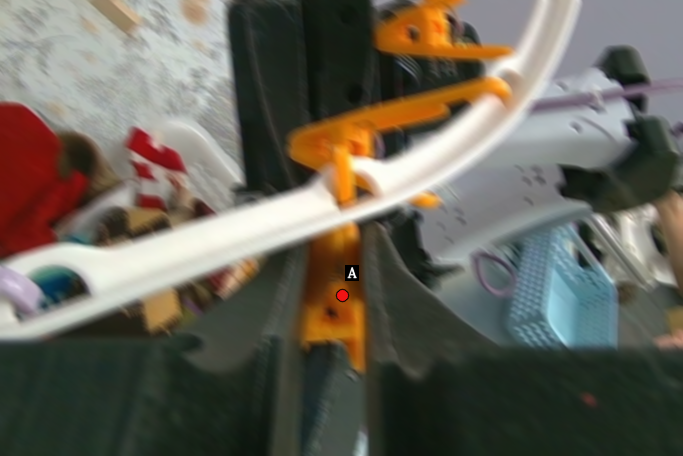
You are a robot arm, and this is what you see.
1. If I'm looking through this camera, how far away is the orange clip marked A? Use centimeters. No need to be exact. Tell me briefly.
Roughly 14 cm from the viewpoint.
